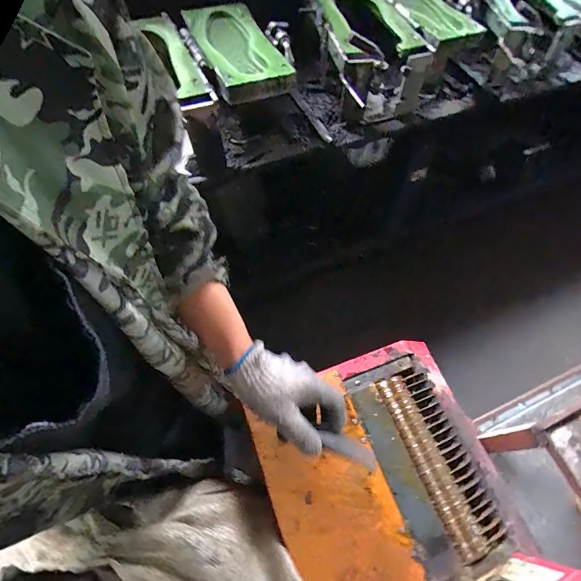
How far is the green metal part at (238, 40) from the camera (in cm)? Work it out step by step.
Edge pixels: (182, 11), (294, 74)
Actual span ≈ 31.1 cm
Span in the image = √((294 − 182)² + (74 − 11)²) = 129 px
Focal length ≈ 350 px
Distance from the camera = focal length × actual span / span in the image = 350 × 31.1 / 129 = 84.4 cm
